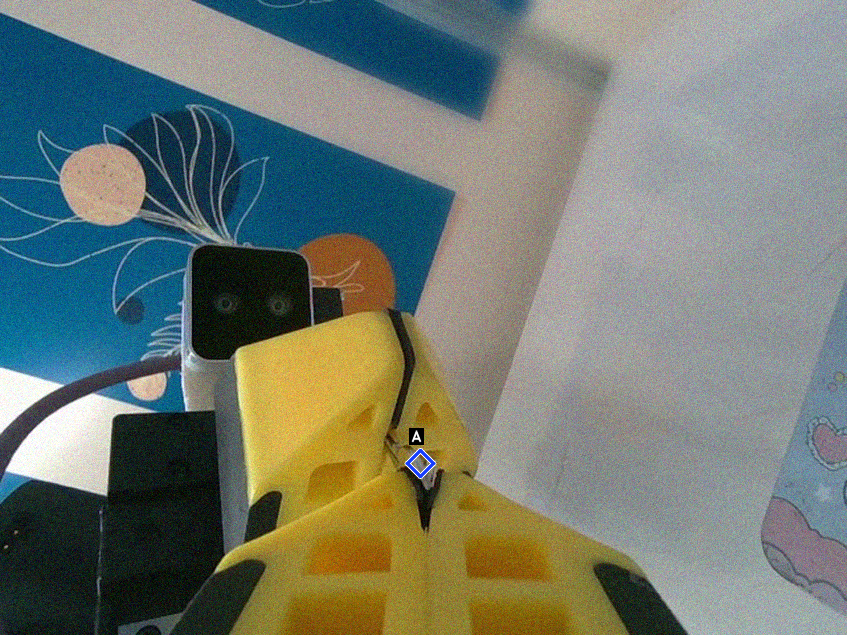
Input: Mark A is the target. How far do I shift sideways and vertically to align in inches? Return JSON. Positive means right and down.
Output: {"right_in": -0.1, "down_in": -0.3}
